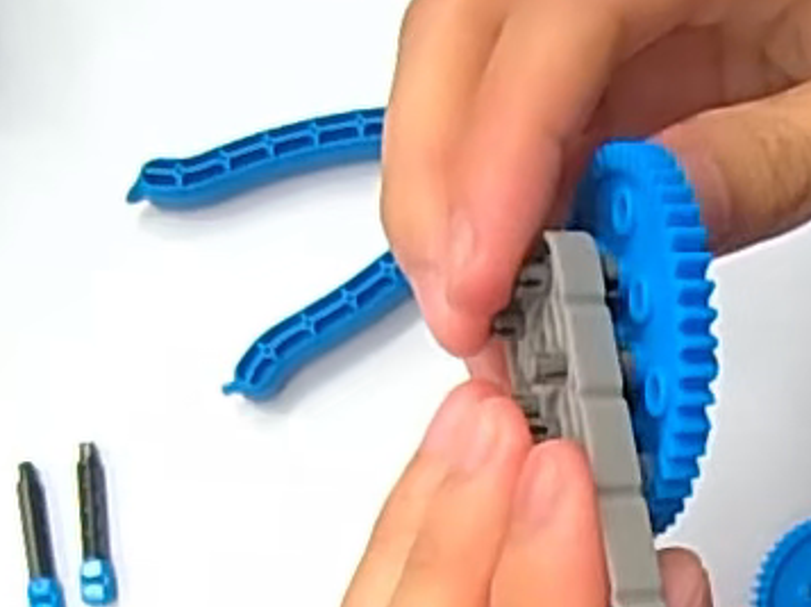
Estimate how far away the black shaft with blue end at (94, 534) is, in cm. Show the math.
Endpoints: (85, 443), (100, 606)
True size ~ 4.3 cm
Apparent size = sqrt((100 - 85)**2 + (606 - 443)**2) = 164 px
Focal length ~ 1320 px
Depth = focal length * true size / apparent size = 1320 * 4.3 / 164 = 34.6 cm
